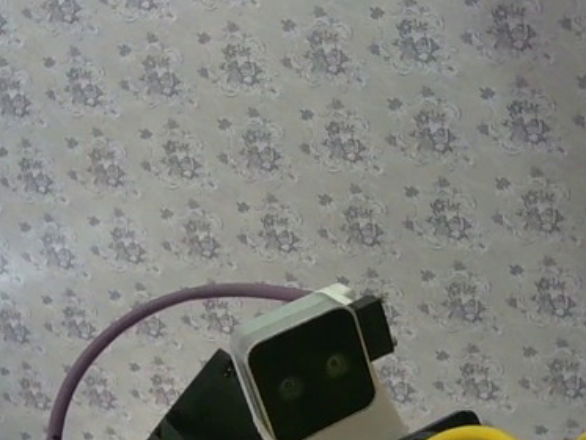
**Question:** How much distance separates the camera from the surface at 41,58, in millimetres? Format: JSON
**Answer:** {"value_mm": 669}

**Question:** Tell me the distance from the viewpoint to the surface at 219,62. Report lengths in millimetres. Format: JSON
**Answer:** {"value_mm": 633}

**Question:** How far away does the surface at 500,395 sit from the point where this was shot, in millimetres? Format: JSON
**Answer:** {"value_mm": 627}

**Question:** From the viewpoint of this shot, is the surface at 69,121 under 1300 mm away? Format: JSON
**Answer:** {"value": true}

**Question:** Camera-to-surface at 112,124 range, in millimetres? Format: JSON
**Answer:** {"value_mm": 664}

